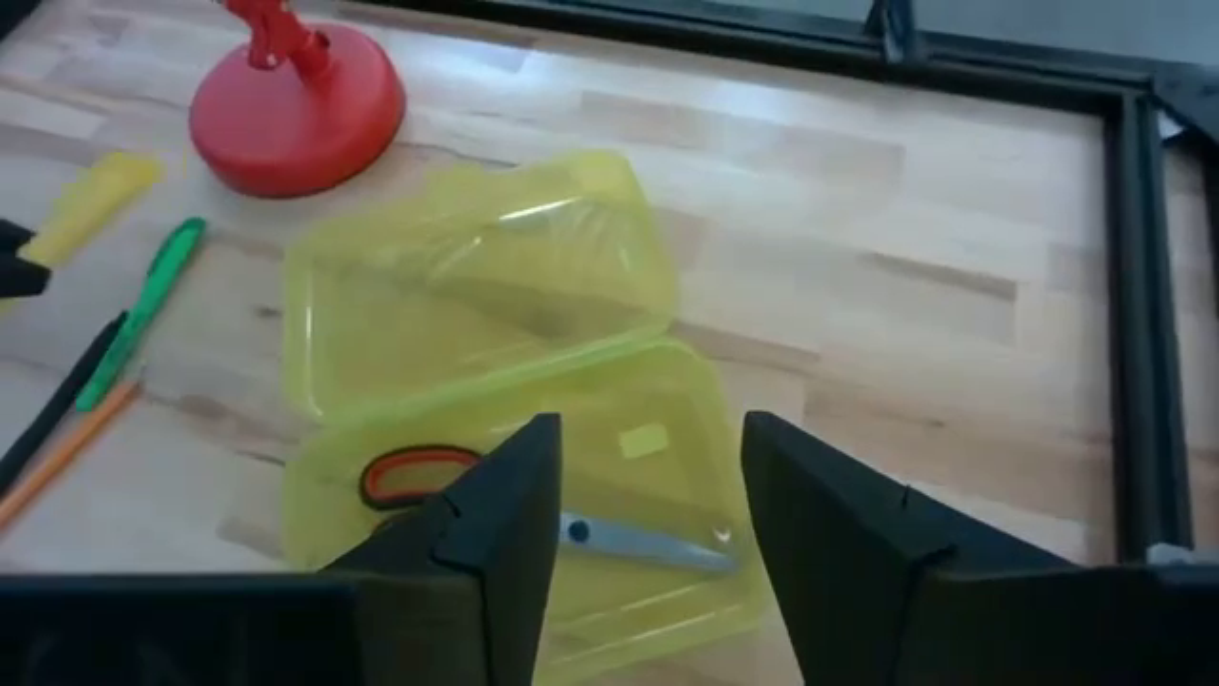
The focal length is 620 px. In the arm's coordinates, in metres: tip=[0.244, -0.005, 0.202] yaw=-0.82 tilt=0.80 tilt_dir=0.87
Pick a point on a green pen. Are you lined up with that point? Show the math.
Green pen: pixel (155, 286)
Going straight down, the gripper lands at: (681, 565)
Error right in the picture ≈ -0.331 m
Error up in the picture ≈ 0.172 m
Picture right, in the arm's axes = (cos(yaw), sin(yaw)) = (cos(-0.82), sin(-0.82)) = (0.682, -0.731)
Picture up, in the arm's axes = (-sin(yaw), cos(yaw)) = (0.731, 0.682)
Move = error right × picture right + error up × picture up = -0.331 × (0.682, -0.731) + 0.172 × (0.731, 0.682) = (-0.100, 0.359) m
New position = tip + move = (0.244, -0.005) + (-0.100, 0.359) = (0.144, 0.354) m
Distance to move = √((-0.100)² + 0.359²) = 0.373 m
Lined up (within 0.02 m)? 0.373 ≥ 0.02, so no
